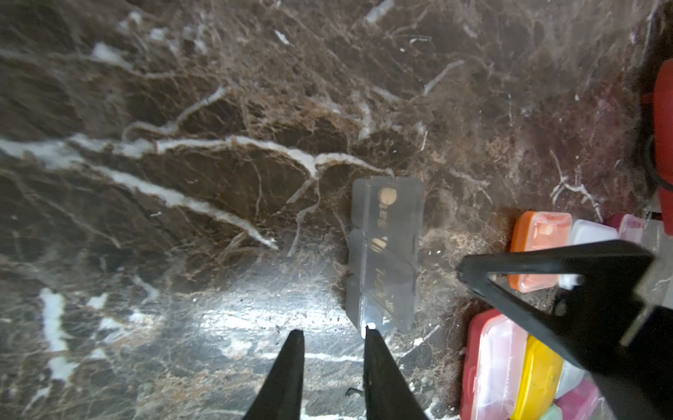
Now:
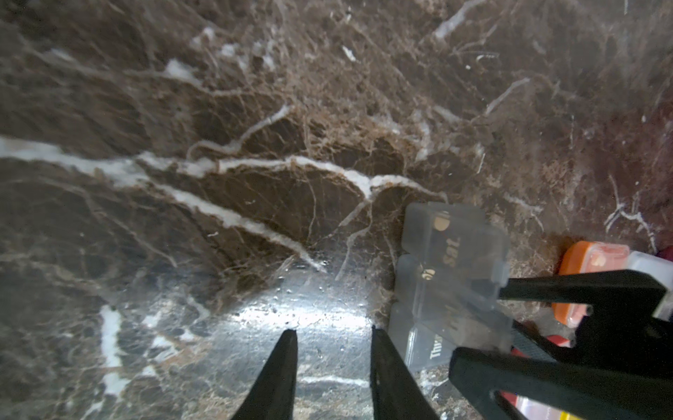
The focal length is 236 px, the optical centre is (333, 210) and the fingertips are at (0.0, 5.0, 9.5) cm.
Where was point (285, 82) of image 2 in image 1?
[219, 64]
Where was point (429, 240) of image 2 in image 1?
[377, 214]
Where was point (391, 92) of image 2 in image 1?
[327, 74]
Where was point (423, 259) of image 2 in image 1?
[370, 230]
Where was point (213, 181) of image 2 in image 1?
[152, 161]
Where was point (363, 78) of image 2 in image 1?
[298, 60]
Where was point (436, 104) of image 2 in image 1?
[374, 85]
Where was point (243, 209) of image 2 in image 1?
[185, 189]
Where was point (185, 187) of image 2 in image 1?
[123, 168]
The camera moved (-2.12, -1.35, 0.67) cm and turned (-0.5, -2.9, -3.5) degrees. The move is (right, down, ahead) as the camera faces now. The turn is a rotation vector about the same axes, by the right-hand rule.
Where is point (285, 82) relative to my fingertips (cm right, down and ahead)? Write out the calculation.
Match in image 1: (219, 64)
Lens distortion: small
Corrected for the turn = (219, 64) rotated by (0.5, 2.9, 3.5) degrees = (242, 58)
Parallax in x = 242 - 285 = -43 px
Pixels from centre = 242 - 333 = -91 px
Depth = (focal length * move right - pixels from centre * move ahead) / parallax = (236 * (-2.12) - (-91) * 0.67) / (-43) = (-500.32 - (-60.97)) / (-43) = -439.35 / (-43) = 10.2 cm
Right of the camera ~ -2.1 cm
Down from the camera ~ -5.2 cm
Offset = (right, down, depth) - fingertips = (-2.1, -5.2, 10.2) - (0.0, 5.0, 9.5) = (-2.1, -10.2, 0.7) cm
Is that point where the fingertips would close? no
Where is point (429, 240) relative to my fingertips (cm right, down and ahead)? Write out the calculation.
Match in image 1: (377, 214)
Lens distortion: small
Corrected for the turn = (377, 214) rotated by (0.5, 2.9, 3.5) degrees = (389, 215)
Parallax in x = 389 - 429 = -40 px
Pixels from centre = 389 - 333 = 56 px
Depth = (focal length * move right - pixels from centre * move ahead) / parallax = (236 * (-2.12) - 56 * 0.67) / (-40) = (-500.32 - 37.52) / (-40) = -537.84 / (-40) = 13.4 cm
Right of the camera = (x - centre x) * depth / focal length = (429 - 333) * 13.4 / 236 = 5.5 cm
Down from the camera = (y - centre y) * depth / focal length = (240 - 210) * 13.4 / 236 = 1.7 cm
Offset = (right, down, depth) - fingertips = (5.5, 1.7, 13.4) - (0.0, 5.0, 9.5) = (5.5, -3.3, 3.9) cm
Is that point where the fingertips would close? no
